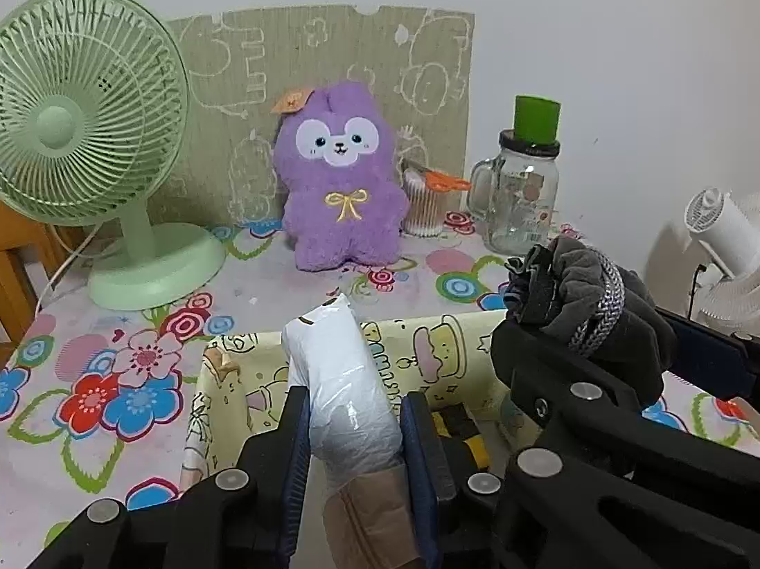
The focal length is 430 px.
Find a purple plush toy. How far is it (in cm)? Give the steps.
Location: (334, 145)
Edge pixels: (286, 185), (393, 169)
Apparent span = √((393 - 286)² + (185 - 169)²) = 108 px
Real span ≈ 11.8 cm
Distance from the camera = focal length × real span / apparent span = 430 × 11.8 / 108 = 47.0 cm
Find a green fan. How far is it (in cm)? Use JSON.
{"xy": [77, 86], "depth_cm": 24.5}
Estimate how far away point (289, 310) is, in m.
0.41
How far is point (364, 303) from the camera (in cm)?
41.6
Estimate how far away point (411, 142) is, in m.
0.54
